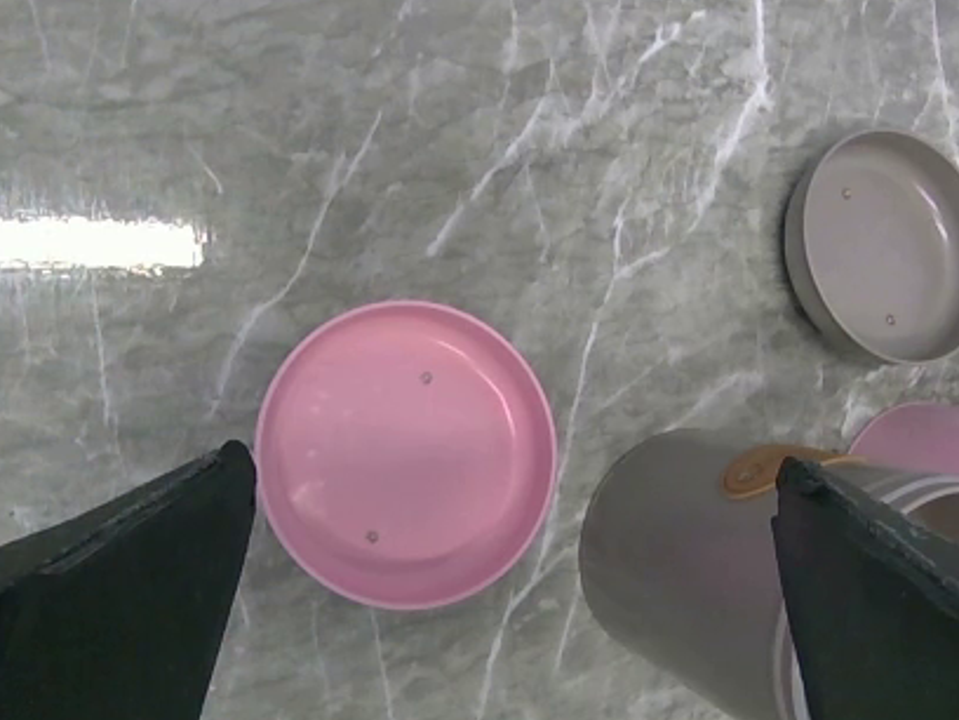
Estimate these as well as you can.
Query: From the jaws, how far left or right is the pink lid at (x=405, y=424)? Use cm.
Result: 5.0 left
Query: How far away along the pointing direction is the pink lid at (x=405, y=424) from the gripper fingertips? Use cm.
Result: 12.7
